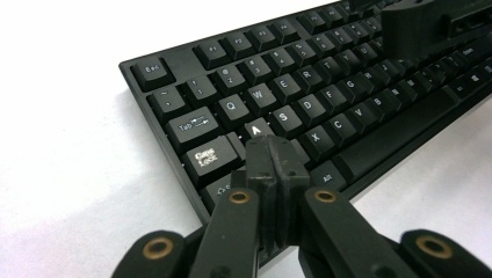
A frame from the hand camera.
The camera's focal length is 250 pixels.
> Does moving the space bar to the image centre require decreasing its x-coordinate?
Yes
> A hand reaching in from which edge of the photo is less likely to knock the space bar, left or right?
Left
